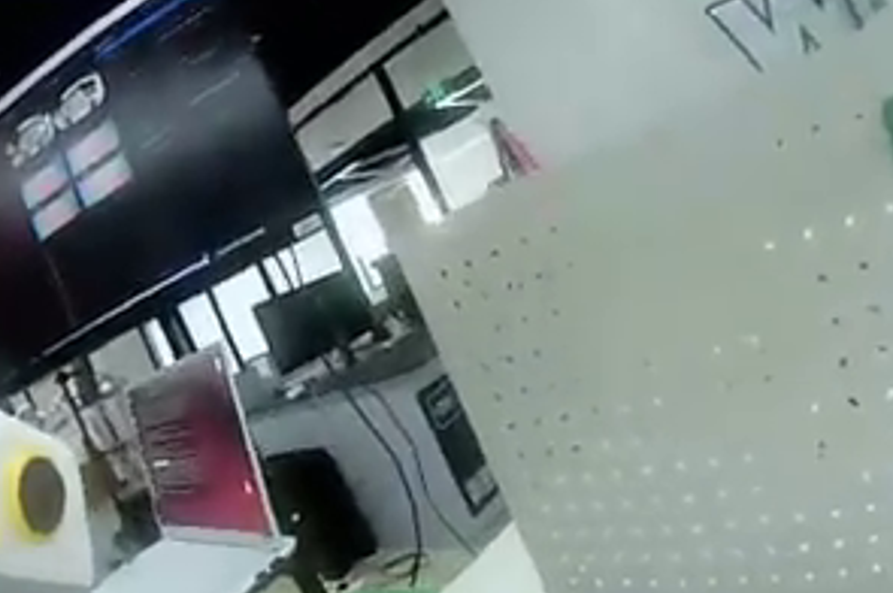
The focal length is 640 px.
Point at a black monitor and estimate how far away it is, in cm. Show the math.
Position in the image: (319, 319)
Endpoints: (267, 340), (365, 300)
Size in the image = sqrt((365 - 267)^2 + (340 - 300)^2) = 106 px
Real size: about 52.2 cm
Distance = focal length * real size / size in the image = 640 * 52.2 / 106 = 315.2 cm
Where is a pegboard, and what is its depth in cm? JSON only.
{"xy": [782, 379], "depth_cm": 32.4}
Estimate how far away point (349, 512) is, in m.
2.682
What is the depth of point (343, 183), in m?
4.847
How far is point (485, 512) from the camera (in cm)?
254.9
